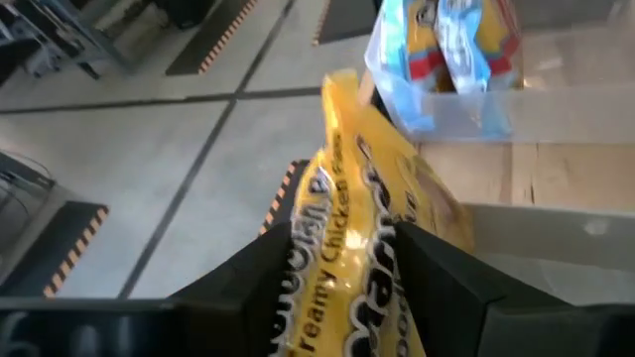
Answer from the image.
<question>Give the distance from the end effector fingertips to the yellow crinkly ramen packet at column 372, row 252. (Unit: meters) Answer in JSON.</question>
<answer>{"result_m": 0.022}</answer>
